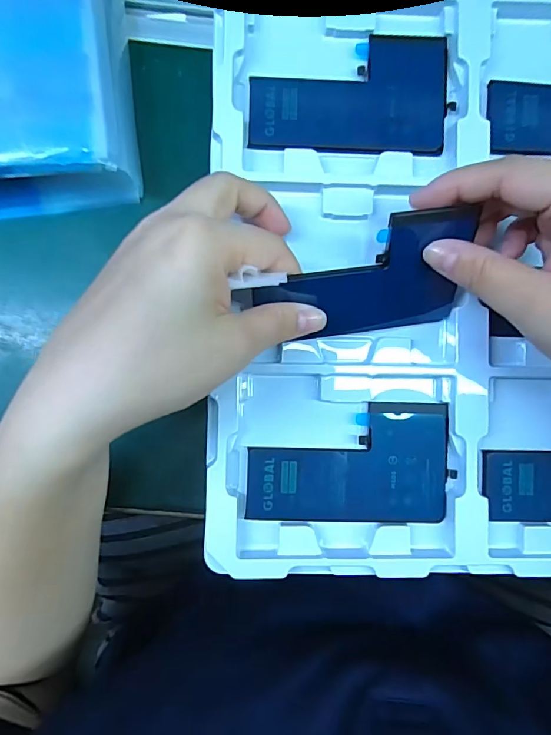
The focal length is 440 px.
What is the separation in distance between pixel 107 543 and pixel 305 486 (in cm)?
22.9

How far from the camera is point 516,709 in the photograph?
0.677ft

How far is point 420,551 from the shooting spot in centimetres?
24.3

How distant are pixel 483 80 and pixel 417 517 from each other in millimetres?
245

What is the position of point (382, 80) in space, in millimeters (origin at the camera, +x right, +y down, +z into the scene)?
(60, -161, 250)

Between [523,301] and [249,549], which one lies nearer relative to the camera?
[523,301]

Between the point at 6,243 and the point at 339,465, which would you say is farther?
the point at 6,243

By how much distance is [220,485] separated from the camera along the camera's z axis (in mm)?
233

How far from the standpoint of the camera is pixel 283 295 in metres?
0.217

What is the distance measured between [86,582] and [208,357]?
17.6cm

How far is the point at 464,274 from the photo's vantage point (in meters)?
0.203

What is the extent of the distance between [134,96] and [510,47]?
0.734 ft

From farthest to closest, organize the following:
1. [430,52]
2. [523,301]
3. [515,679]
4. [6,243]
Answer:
[6,243] → [430,52] → [515,679] → [523,301]

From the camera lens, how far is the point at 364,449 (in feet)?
0.804

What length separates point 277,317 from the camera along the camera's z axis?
204 mm

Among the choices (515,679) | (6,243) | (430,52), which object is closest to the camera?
(515,679)

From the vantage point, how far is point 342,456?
0.244 m

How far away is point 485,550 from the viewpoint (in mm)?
239

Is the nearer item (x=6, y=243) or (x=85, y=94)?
(x=85, y=94)

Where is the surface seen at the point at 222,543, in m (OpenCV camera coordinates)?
(-0.027, 0.092, 0.231)

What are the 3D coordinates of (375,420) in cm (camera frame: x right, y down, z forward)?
(5.6, 2.9, 24.6)

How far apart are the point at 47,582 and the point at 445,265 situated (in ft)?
0.785
